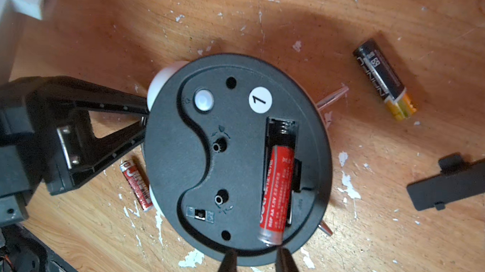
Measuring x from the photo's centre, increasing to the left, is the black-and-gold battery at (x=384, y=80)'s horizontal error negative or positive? negative
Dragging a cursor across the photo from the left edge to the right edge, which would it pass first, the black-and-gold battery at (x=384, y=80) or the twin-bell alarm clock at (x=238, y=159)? the twin-bell alarm clock
